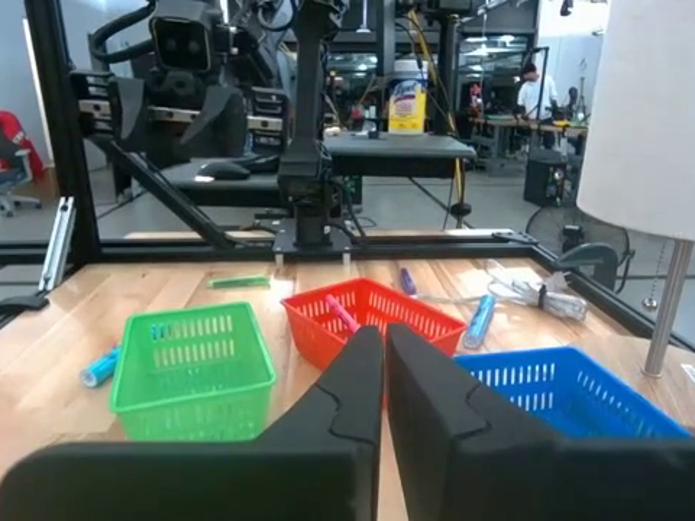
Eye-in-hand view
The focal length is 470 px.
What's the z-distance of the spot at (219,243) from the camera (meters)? 0.753 meters
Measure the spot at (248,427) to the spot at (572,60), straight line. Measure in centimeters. 560.1 centimeters
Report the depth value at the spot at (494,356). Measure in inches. 14.7 inches
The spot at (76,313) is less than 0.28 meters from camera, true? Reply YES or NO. NO
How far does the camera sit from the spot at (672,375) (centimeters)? 39.3 centimeters
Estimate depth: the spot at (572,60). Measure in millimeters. 4892 millimeters
